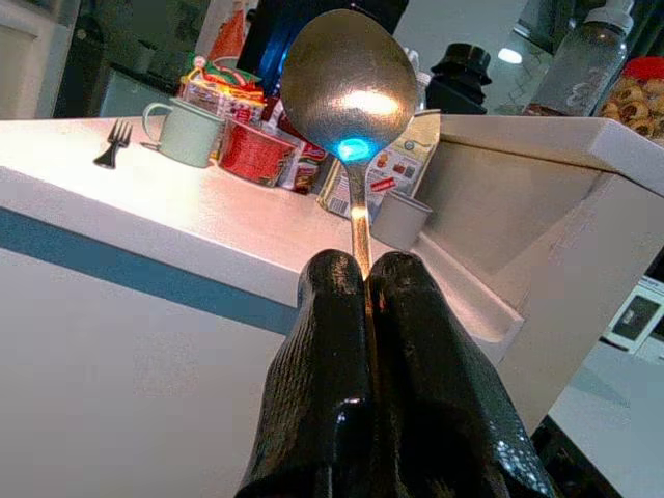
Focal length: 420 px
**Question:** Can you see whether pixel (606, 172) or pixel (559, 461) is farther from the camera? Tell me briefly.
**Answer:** Pixel (559, 461), by depth.

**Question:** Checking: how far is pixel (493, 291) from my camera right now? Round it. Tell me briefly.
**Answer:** About 0.52 m.

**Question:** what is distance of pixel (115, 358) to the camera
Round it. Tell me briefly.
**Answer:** 0.42 m or so.

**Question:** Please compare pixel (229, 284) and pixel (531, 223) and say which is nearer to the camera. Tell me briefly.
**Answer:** Pretty sure it's pixel (229, 284).

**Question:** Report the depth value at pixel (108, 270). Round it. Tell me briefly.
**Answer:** Somewhere near 0.39 m.

